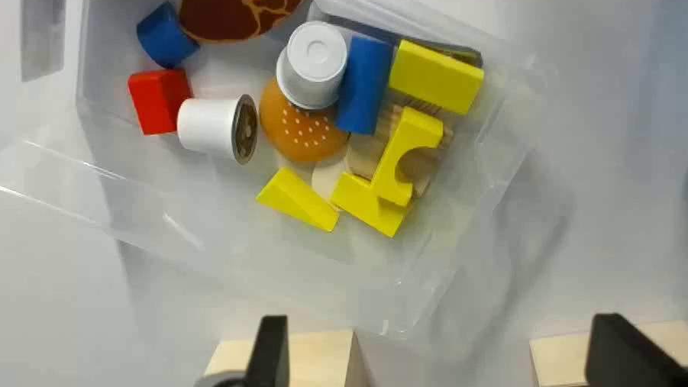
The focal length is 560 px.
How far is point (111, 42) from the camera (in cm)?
41.6
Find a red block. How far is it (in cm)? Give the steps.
Position in the image: (159, 88)
Edges: (158, 71), (165, 132)
Size in pixels = √((165 − 158)² + (132 − 71)²) = 61 px
Physical size ≈ 4.3 cm
Distance = focal length × physical size / size in pixels = 560 × 4.3 / 61 = 39.5 cm
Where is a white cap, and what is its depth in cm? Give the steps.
Position in the image: (311, 63)
Edges: (300, 107), (322, 22)
Size in pixels = √((322 − 300)² + (107 − 22)²) = 88 px
Physical size ≈ 5.8 cm
Distance = focal length × physical size / size in pixels = 560 × 5.8 / 88 = 36.9 cm
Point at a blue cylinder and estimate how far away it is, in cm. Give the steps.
Position in the image: (373, 53)
Edges: (353, 132), (374, 41)
Size in pixels = √((374 − 353)² + (132 − 41)²) = 93 px
Physical size ≈ 6.0 cm
Distance = focal length × physical size / size in pixels = 560 × 6.0 / 93 = 36.1 cm
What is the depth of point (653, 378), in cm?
12.8
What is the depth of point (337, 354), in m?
0.51
